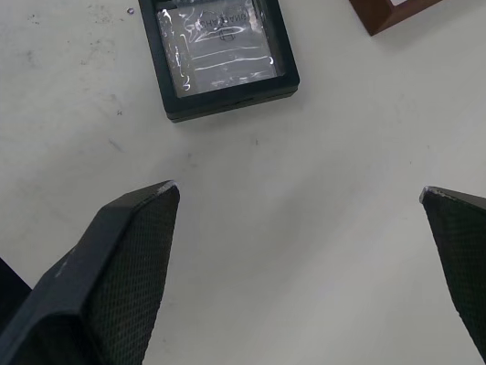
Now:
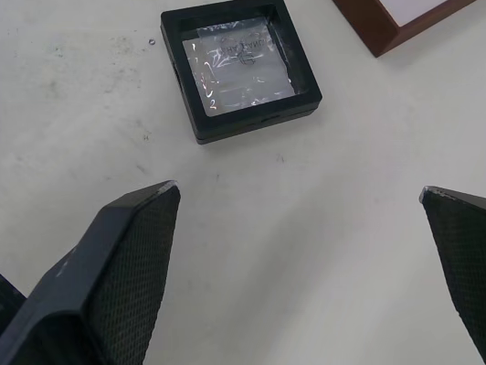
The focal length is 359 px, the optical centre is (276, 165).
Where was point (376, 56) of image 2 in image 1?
[371, 34]
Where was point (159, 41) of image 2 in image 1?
[137, 11]
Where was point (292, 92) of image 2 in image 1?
[272, 73]
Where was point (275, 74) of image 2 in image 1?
[255, 52]
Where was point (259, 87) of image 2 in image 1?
[237, 66]
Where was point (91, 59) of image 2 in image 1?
[68, 28]
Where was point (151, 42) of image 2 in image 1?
[129, 11]
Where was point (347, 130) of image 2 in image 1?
[328, 114]
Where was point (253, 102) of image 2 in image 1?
[228, 83]
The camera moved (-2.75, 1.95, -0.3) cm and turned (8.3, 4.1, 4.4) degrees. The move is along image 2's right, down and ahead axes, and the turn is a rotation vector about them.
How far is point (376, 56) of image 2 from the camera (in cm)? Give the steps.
Same point in image 1: (371, 34)
Lens distortion: small
With the camera's turn undone = (371, 34) rotated by (-8.3, -4.1, -4.4) degrees = (333, 86)
Parallax in x = 333 - 376 = -43 px
Pixels from centre = 333 - 276 = 57 px
Depth = (focal length × move right - pixels from centre × move ahead) / parallax = (359 × (-2.75) - 57 × (-0.3)) / (-43) = (-987.25 - (-17.1)) / (-43) = -970.15 / (-43) = 22.6 cm
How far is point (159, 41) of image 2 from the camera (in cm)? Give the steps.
Same point in image 1: (137, 11)
Lens distortion: small
With the camera's turn undone = (137, 11) rotated by (-8.3, -4.1, -4.4) degrees = (105, 77)
Parallax in x = 105 - 159 = -54 px
Pixels from centre = 105 - 276 = -171 px
Depth = (focal length × move right - pixels from centre × move ahead) / parallax = (359 × (-2.75) - (-171) × (-0.3)) / (-54) = (-987.25 - 51.3) / (-54) = -1038.55 / (-54) = 19.2 cm
